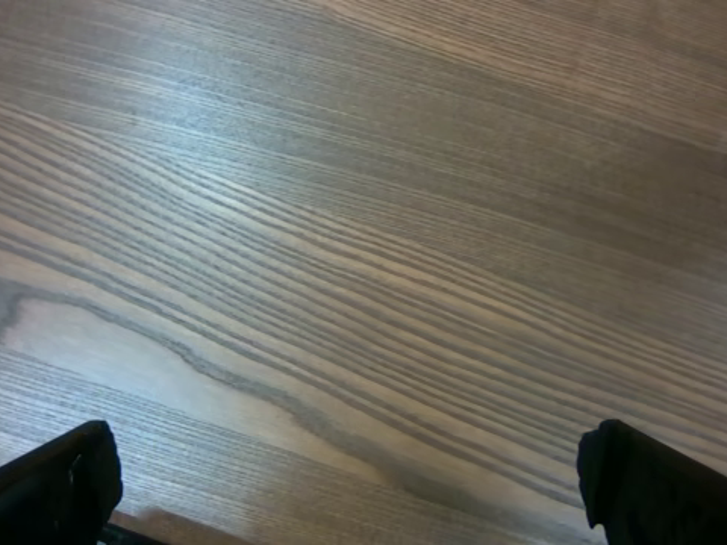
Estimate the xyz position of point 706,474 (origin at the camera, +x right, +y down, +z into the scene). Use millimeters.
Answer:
(50, 29, 71)

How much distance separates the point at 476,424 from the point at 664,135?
0.220 m

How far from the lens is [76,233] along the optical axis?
0.319 meters

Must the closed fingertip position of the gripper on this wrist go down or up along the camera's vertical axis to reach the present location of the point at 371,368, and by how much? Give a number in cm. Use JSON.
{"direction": "down", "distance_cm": 2.7}

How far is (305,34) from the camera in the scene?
1.048 ft

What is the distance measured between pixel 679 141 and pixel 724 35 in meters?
0.075

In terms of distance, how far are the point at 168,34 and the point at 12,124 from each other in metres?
0.121

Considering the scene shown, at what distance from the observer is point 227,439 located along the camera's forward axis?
315mm

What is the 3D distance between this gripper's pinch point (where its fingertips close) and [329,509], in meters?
0.247

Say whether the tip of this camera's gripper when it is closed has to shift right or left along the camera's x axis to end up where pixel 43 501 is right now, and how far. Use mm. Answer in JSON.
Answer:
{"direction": "left", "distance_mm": 47}

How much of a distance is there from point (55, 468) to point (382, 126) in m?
0.278

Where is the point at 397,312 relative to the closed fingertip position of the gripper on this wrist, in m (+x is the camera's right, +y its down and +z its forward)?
(0.023, -0.008, 0.219)

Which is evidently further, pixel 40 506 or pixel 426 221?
pixel 426 221

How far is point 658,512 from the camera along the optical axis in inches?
3.07

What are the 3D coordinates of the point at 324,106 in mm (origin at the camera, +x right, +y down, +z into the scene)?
(-25, -107, 318)

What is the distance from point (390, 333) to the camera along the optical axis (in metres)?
0.314

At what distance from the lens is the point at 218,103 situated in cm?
31.9

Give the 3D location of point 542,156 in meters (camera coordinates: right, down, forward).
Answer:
(0.114, -0.074, 0.314)

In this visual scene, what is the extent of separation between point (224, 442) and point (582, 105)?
0.316m

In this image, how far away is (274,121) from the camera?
318 mm

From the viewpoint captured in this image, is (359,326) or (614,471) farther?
(359,326)

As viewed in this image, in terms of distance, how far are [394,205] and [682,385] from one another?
213mm

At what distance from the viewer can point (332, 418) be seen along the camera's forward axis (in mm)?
313

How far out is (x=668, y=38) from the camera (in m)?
0.315
